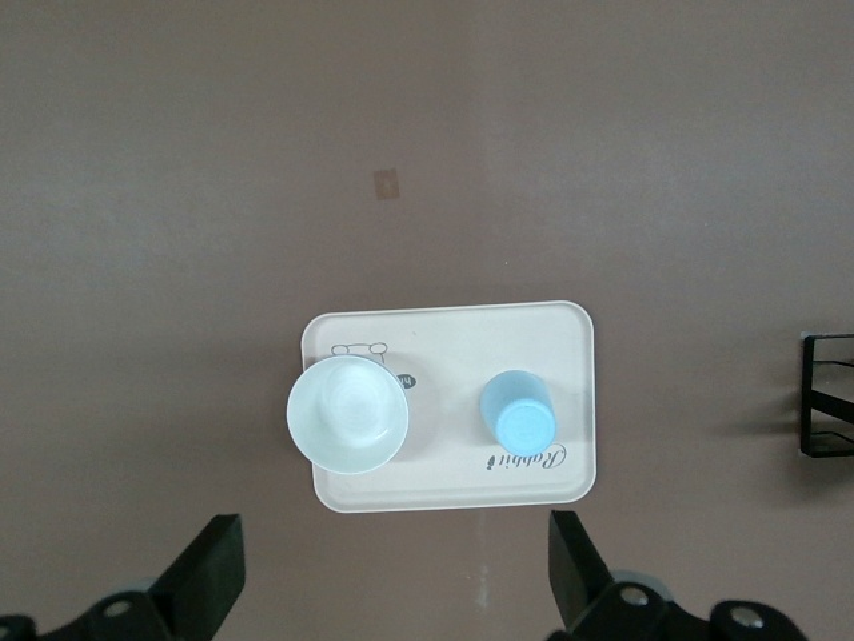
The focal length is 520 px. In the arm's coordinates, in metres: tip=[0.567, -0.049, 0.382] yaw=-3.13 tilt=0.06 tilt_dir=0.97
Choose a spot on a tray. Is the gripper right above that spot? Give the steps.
Tray: pixel (443, 353)
Spot straight below the gripper: (434, 334)
Gap right in the picture ≈ 0.010 m
Gap up in the picture ≈ -0.020 m
Picture right, in the arm's axes = (cos(yaw), sin(yaw)) = (cos(-3.13), sin(-3.13)) = (-1.000, -0.012)
Picture up, in the arm's axes = (-sin(yaw), cos(yaw)) = (0.012, -1.000)
Move = gap right × picture right + gap up × picture up = 0.010 × (-1.000, -0.012) + (-0.020) × (0.012, -1.000) = (-0.010, 0.020) m
Target = tip + move = (0.567, -0.049) + (-0.010, 0.020) = (0.557, -0.029) m
Distance to move = √((-0.010)² + 0.020²) = 0.022 m
Lined up (within 0.02 m)? 0.022 ≥ 0.02, so no
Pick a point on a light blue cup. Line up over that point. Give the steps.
Light blue cup: pixel (517, 410)
Spot straight below the gripper: (434, 334)
Gap right in the picture ≈ 0.076 m
Gap up in the picture ≈ -0.058 m
Picture right, in the arm's axes = (cos(yaw), sin(yaw)) = (cos(-3.13), sin(-3.13)) = (-1.000, -0.012)
Picture up, in the arm's axes = (-sin(yaw), cos(yaw)) = (0.012, -1.000)
Move = gap right × picture right + gap up × picture up = 0.076 × (-1.000, -0.012) + (-0.058) × (0.012, -1.000) = (-0.077, 0.057) m
Target = tip + move = (0.567, -0.049) + (-0.077, 0.057) = (0.490, 0.008) m
Distance to move = √((-0.077)² + 0.057²) = 0.096 m
Lined up already (within 0.02 m)? 0.096 ≥ 0.02, so no
